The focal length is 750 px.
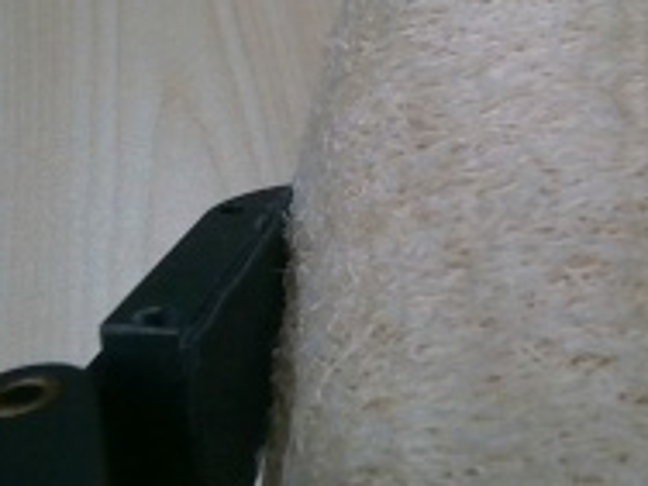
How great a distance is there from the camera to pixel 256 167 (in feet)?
0.49

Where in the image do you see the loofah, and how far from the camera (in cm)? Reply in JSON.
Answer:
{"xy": [563, 198], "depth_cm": 5.3}

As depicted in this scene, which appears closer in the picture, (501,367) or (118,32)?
(501,367)

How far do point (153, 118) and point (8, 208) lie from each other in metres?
0.03

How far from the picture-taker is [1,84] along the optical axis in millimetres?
172

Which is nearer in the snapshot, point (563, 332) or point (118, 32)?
point (563, 332)

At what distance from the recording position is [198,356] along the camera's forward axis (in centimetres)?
6.9

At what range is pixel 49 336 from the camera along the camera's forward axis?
5.67 inches

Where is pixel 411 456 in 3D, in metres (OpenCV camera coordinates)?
(0.006, 0.015, 0.053)

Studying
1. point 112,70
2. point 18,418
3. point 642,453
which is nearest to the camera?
point 642,453

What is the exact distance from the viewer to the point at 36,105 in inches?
6.58

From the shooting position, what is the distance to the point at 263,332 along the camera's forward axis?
0.268ft

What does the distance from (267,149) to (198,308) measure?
8.2 centimetres

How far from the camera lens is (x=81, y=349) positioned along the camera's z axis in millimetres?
141

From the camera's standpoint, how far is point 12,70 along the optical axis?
0.566 ft

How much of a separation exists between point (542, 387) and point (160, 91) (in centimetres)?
12.8

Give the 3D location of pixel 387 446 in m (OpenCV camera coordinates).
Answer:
(0.005, 0.014, 0.055)

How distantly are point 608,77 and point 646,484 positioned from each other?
0.100ft
